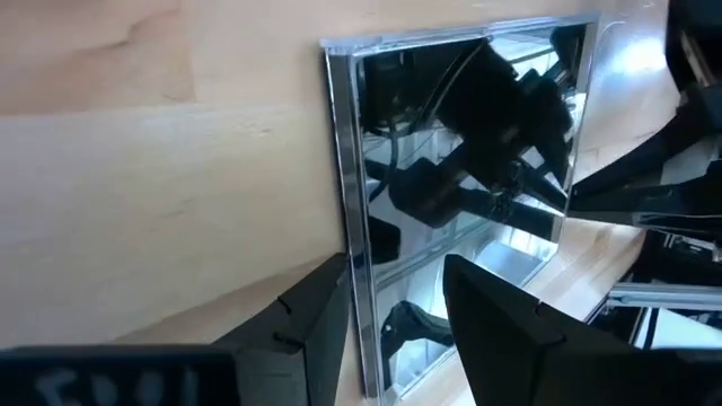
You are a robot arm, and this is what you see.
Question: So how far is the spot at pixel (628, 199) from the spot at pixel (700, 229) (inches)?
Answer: 1.2 inches.

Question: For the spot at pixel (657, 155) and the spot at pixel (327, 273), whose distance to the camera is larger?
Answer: The spot at pixel (657, 155).

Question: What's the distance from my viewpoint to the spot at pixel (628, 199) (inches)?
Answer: 7.1 inches.

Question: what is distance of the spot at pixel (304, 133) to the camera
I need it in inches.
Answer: 3.6 inches.

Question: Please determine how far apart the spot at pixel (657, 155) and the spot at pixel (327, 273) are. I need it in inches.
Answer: 7.1 inches.

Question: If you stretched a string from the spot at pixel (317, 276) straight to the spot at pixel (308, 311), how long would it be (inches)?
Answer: 0.7 inches.

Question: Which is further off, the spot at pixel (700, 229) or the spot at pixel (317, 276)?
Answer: The spot at pixel (700, 229).

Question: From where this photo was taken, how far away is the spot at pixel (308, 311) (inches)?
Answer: 2.7 inches.

